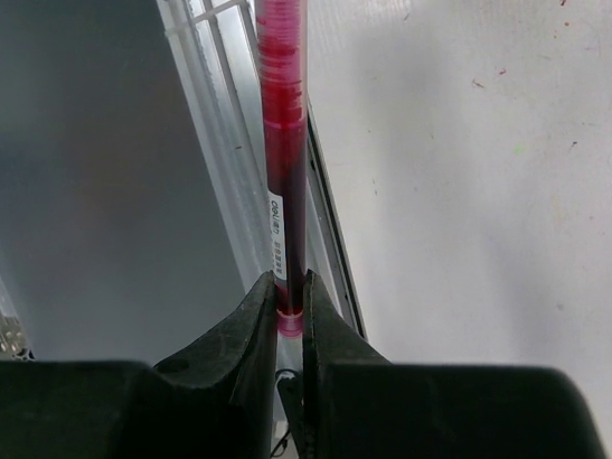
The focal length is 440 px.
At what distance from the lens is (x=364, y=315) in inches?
13.60

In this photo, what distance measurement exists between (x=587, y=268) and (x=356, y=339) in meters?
0.23

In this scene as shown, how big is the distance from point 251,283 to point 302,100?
309mm

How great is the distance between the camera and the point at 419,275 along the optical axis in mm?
313

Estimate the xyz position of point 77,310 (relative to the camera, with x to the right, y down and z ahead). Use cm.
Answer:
(-27.8, 9.9, 53.3)

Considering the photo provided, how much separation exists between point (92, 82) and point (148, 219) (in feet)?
0.44

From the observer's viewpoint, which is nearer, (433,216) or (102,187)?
(433,216)

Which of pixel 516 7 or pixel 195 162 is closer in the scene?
pixel 516 7

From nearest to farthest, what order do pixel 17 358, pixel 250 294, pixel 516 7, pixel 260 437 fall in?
pixel 260 437
pixel 250 294
pixel 516 7
pixel 17 358

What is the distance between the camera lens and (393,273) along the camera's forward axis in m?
0.32

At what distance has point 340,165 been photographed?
1.019ft

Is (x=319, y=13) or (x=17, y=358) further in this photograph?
(x=17, y=358)

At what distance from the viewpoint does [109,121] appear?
0.40 meters

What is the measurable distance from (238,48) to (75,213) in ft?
0.91

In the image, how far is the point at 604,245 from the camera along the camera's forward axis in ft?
0.83

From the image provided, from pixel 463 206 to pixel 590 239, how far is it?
2.89 inches

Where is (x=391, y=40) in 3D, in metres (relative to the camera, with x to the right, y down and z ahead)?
(0.052, -0.116, 0.268)

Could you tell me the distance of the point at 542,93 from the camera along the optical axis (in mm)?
241

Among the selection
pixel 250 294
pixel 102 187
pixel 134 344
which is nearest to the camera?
pixel 250 294

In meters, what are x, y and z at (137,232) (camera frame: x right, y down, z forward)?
(-0.167, 0.003, 0.435)

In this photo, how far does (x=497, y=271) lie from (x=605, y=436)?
0.13 m

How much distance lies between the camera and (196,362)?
7.5cm

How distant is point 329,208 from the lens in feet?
1.10
